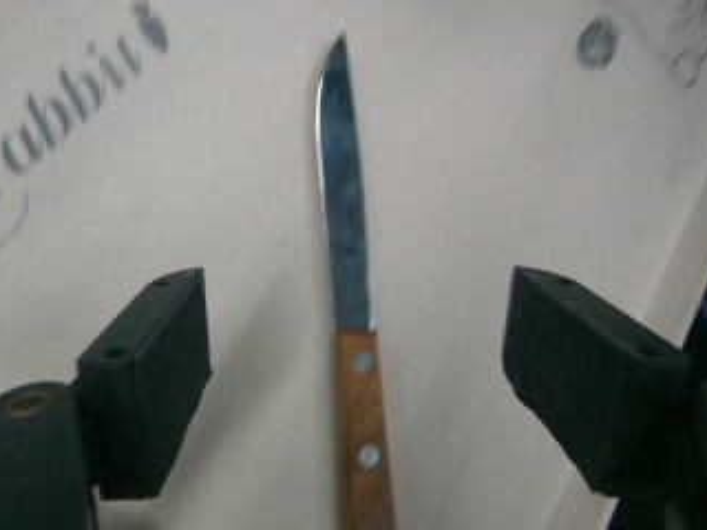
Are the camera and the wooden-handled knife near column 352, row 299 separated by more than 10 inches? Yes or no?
no
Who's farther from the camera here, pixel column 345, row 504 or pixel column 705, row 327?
pixel column 705, row 327
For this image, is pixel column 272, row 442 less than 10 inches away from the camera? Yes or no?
yes
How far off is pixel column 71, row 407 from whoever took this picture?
about 2.4 inches
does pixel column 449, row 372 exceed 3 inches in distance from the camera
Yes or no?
yes
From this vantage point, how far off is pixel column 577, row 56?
about 8.7 inches
